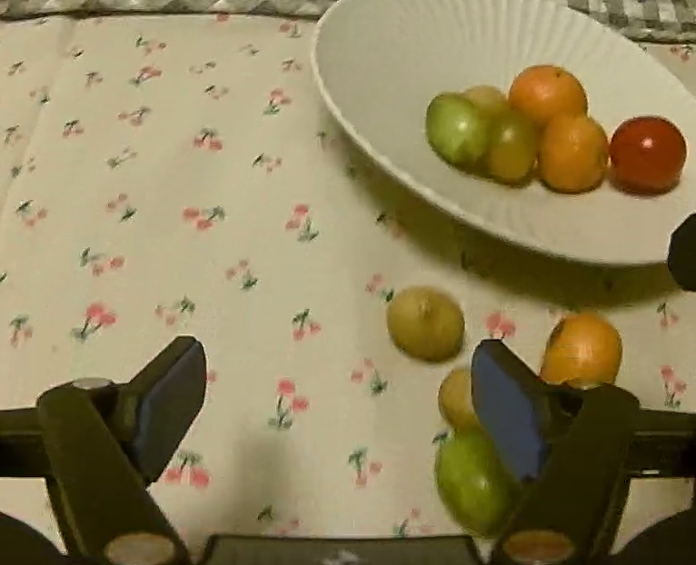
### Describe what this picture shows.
A two-fingered gripper is held over a patterned cloth where a few small round fruits lie near a white dish holding more of them.

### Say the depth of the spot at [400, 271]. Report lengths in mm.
260 mm

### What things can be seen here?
There are small green, orange, yellowish and red fruits, a white ribbed dish, a cherry-print cloth, some checkered fabric and a dark gripper.

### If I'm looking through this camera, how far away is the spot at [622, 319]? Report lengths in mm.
260 mm

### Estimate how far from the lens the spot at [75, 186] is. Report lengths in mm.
268 mm

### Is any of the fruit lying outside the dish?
Yes, some is on the cloth.

